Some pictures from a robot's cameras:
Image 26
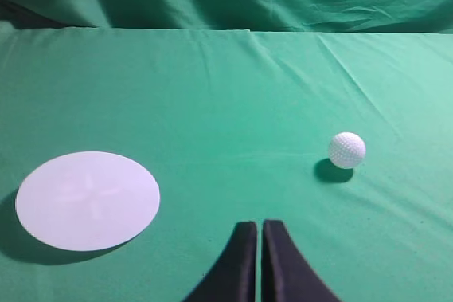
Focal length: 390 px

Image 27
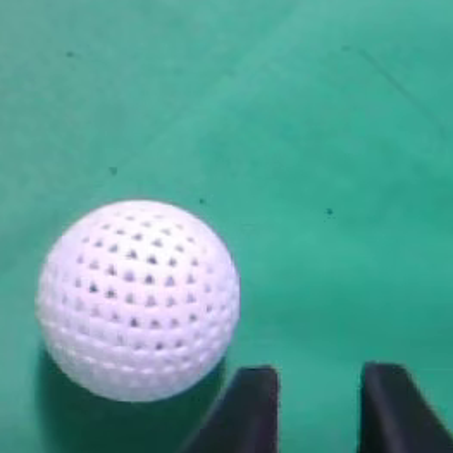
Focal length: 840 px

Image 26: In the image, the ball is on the right.
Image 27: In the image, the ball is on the left.
